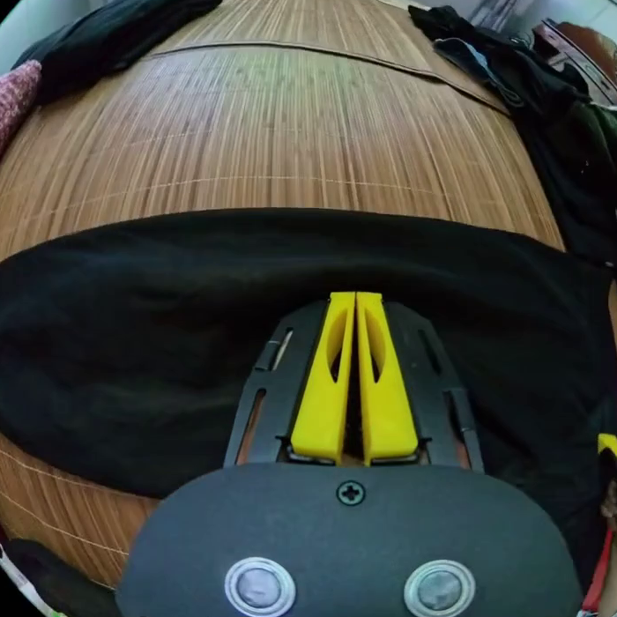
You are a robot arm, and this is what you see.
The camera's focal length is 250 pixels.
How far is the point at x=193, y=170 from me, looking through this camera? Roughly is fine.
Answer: Somewhere near 20 centimetres.
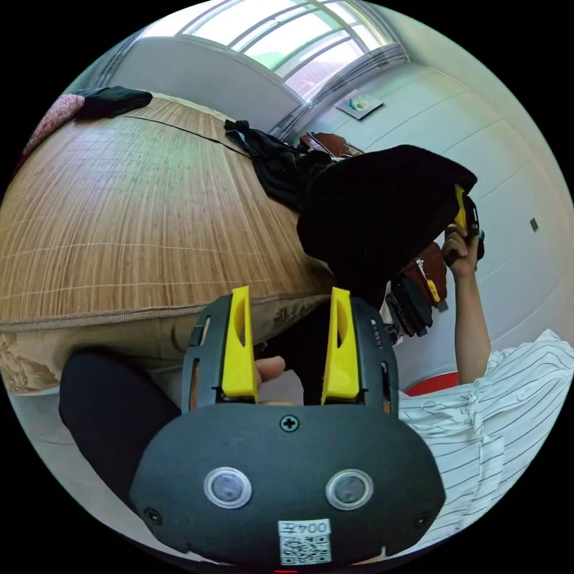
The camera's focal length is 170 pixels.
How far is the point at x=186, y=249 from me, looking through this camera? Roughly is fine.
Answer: Somewhere near 27 centimetres.
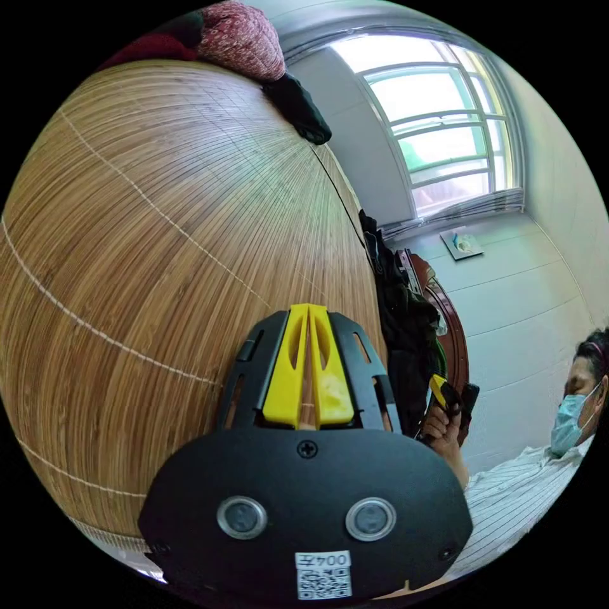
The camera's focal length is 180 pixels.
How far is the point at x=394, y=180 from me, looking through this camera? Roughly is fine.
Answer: Somewhere near 181 centimetres.
